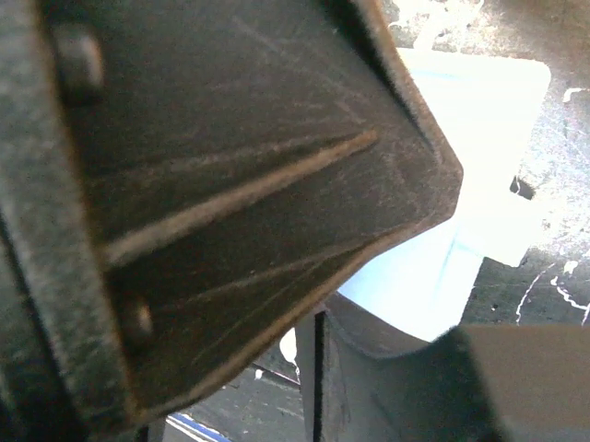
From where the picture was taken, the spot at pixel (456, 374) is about 0.034 meters away.
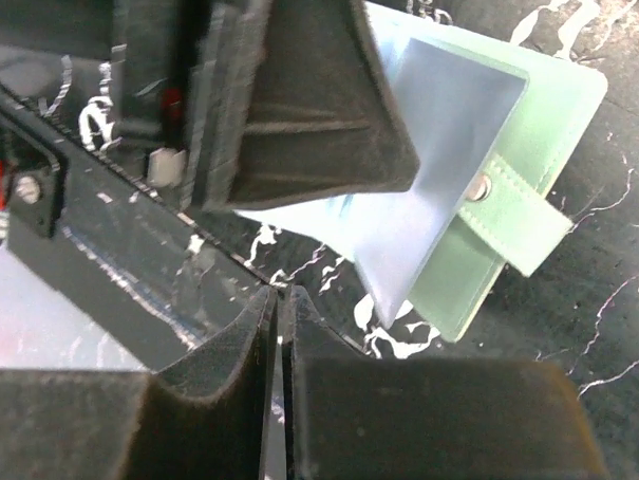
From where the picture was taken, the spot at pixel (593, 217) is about 0.169 meters away.
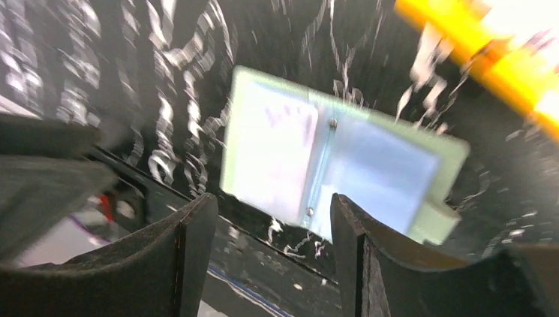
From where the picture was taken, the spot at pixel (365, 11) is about 0.186 meters away.
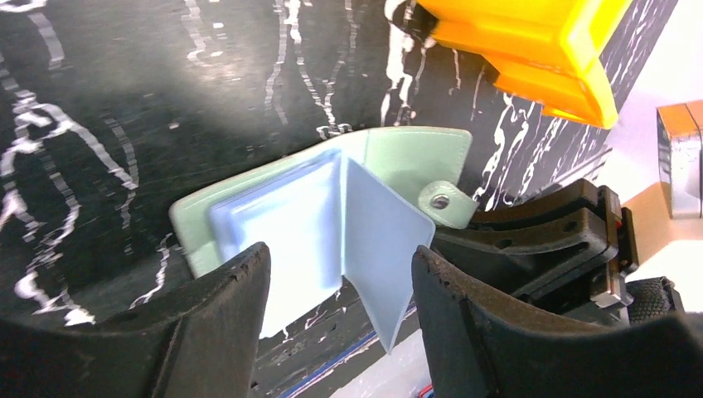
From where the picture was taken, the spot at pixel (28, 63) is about 0.095 meters away.
